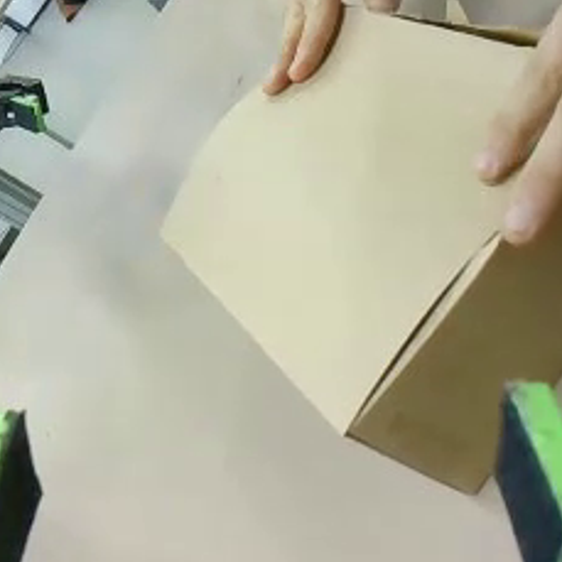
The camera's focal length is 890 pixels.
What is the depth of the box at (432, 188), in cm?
38.2
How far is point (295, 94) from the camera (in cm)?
50.4
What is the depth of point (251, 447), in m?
0.505
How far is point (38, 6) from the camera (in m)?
5.243
